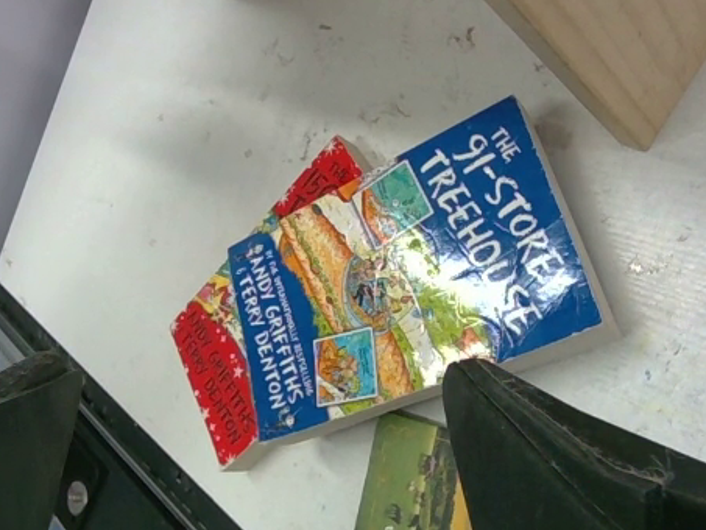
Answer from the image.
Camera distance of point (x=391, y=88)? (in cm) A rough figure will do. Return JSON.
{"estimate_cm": 45}

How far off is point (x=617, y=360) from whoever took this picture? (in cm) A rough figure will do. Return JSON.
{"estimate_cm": 33}

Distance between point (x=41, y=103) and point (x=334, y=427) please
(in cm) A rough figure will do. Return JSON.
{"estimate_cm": 61}

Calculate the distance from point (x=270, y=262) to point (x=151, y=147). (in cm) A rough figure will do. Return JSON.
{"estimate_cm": 27}

